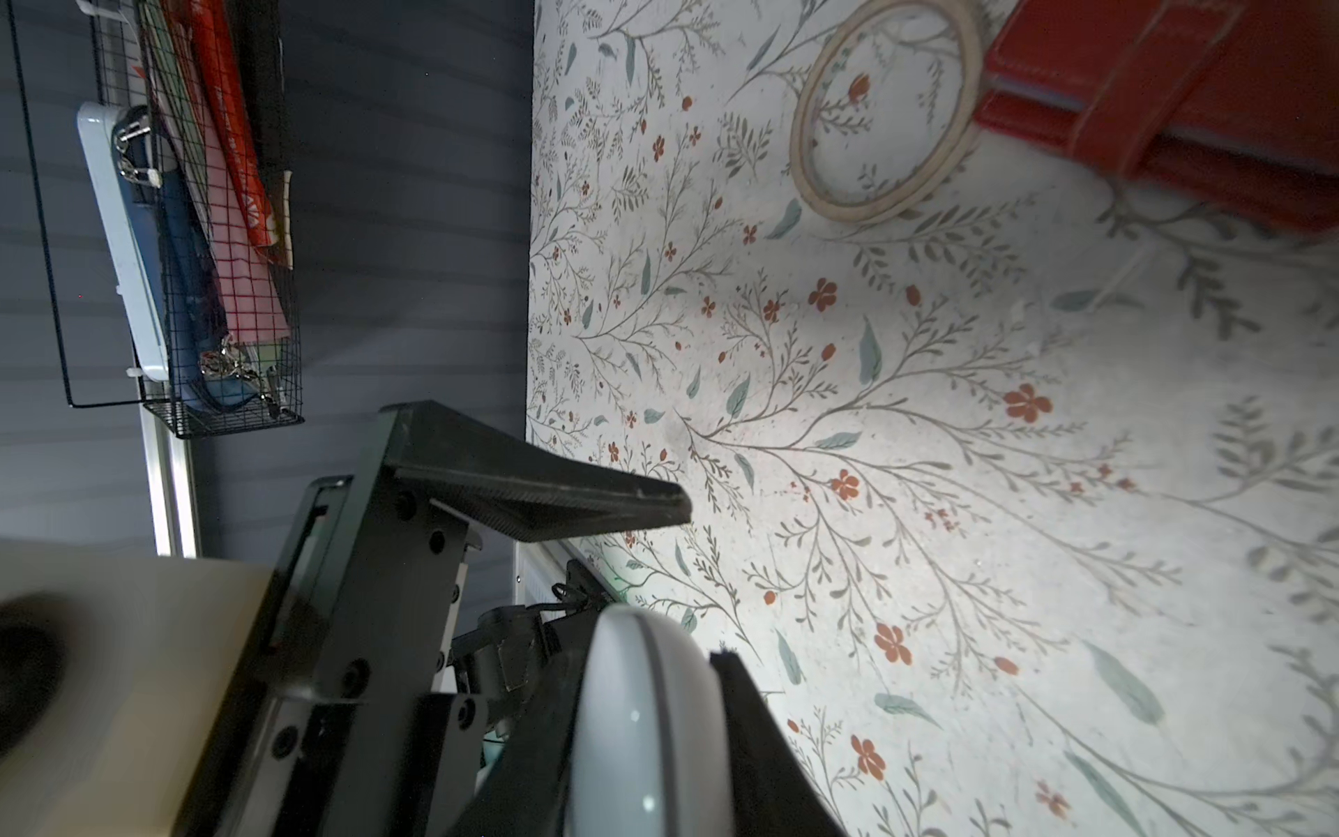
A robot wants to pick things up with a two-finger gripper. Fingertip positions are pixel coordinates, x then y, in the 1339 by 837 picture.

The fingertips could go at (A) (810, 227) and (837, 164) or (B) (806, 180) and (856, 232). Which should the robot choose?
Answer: A

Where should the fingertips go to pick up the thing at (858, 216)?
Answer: [[817, 238], [850, 169]]

